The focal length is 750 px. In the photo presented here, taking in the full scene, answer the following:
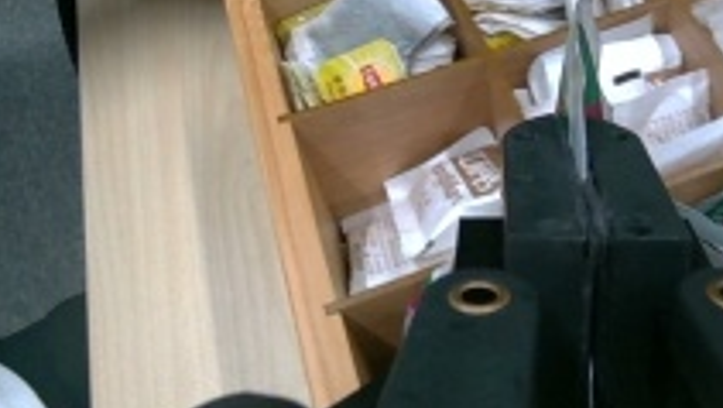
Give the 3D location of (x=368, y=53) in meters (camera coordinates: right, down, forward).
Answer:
(0.003, -0.054, 0.269)

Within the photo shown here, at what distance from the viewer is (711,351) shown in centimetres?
6.0

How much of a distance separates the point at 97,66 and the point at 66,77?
0.988 metres

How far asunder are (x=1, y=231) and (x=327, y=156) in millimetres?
1016

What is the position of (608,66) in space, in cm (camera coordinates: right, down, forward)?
(8.4, -4.7, 24.3)

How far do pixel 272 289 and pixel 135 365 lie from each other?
53 mm

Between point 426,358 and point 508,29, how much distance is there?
0.763 feet

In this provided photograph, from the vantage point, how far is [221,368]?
28.6cm

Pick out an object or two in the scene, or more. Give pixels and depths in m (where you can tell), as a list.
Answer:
- wooden divider (399, 104): 0.251 m
- thin tea sachet (580, 84)

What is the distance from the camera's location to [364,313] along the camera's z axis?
0.210m

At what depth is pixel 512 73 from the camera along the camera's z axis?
25.0cm

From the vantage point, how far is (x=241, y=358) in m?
0.286

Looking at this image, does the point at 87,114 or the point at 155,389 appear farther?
the point at 87,114

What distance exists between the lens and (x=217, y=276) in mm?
307

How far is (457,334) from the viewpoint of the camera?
0.066 metres

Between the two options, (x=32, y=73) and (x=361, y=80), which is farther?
(x=32, y=73)

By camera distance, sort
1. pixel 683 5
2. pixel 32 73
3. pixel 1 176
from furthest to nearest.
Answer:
pixel 32 73 > pixel 1 176 > pixel 683 5

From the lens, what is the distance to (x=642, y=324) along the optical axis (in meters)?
0.077
